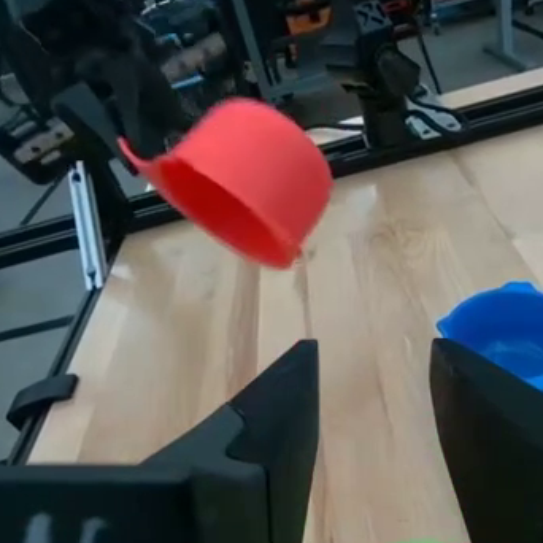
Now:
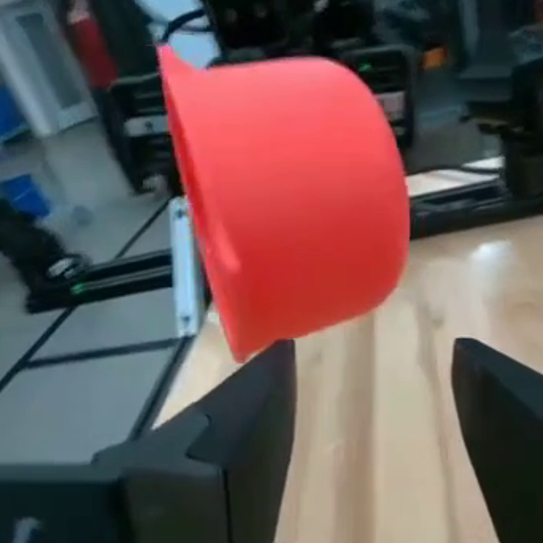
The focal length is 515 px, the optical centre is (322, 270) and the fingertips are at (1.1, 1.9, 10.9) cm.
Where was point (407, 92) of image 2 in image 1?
[279, 58]
